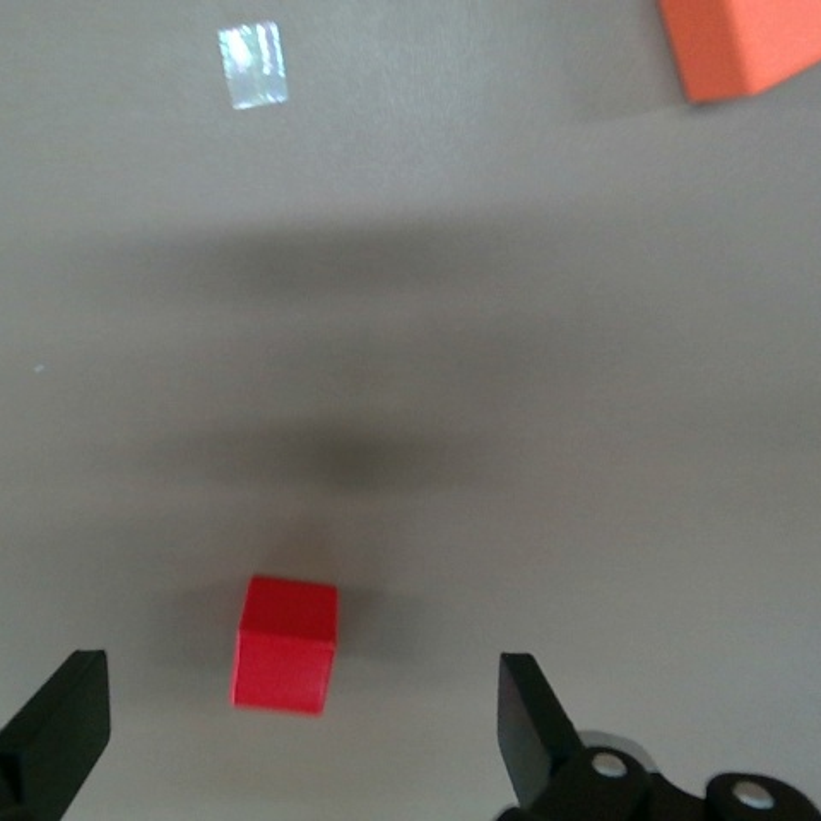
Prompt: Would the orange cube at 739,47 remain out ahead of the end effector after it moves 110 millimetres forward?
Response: No.

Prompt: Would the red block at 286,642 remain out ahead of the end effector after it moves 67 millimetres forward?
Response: Yes.

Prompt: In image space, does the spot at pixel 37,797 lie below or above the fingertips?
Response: Below.

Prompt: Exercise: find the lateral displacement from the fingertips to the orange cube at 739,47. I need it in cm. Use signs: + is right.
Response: +14.8

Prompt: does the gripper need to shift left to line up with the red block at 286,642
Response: Yes.

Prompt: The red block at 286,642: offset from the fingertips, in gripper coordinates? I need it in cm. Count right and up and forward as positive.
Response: (-2.0, -6.2, +15.6)

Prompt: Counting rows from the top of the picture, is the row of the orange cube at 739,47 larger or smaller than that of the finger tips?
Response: Smaller.

